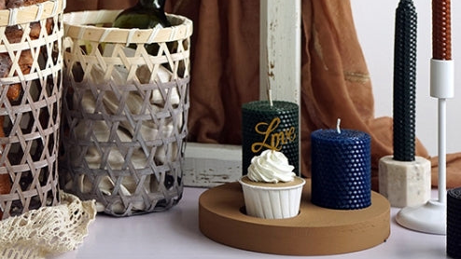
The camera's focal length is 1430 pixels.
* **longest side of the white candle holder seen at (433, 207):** 0.18 meters
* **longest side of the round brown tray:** 0.19 meters
